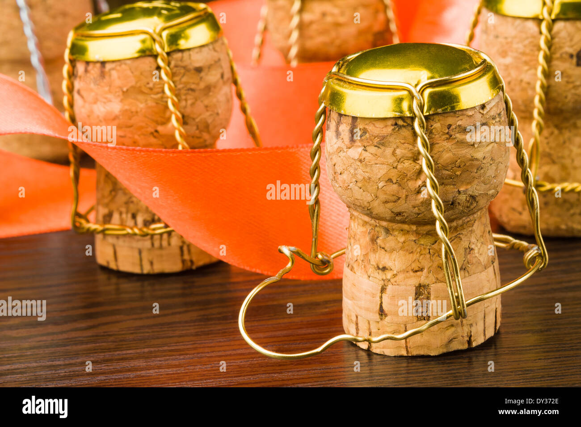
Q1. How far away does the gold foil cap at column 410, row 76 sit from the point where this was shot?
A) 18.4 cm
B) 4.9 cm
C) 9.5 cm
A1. A

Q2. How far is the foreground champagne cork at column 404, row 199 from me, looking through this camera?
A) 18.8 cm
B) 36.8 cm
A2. A

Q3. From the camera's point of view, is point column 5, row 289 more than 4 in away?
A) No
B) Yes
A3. B

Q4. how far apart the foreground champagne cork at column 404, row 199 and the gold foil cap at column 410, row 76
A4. 2.0 cm.

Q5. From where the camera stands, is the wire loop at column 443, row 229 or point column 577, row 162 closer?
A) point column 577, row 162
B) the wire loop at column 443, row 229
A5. B

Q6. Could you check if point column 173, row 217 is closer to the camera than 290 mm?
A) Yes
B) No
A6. A

